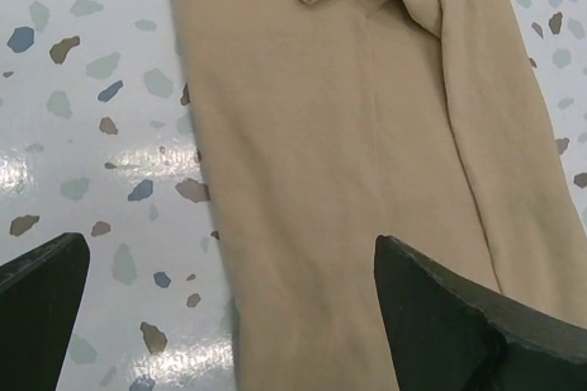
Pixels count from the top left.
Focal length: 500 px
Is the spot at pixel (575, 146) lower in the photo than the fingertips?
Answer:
no
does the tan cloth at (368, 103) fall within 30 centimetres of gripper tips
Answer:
yes
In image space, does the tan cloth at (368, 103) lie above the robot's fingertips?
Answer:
yes
